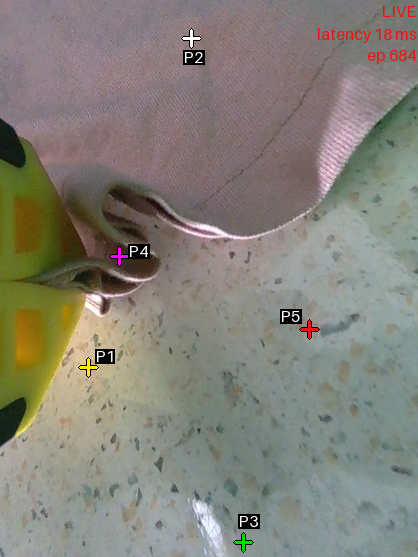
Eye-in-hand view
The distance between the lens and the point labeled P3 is seven centimetres.
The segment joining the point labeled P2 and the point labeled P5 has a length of eight centimetres.
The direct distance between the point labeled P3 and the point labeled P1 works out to five centimetres.
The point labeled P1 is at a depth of nine centimetres.
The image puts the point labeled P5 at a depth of seven centimetres.
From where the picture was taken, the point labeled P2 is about ten centimetres away.
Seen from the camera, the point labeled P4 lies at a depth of nine centimetres.
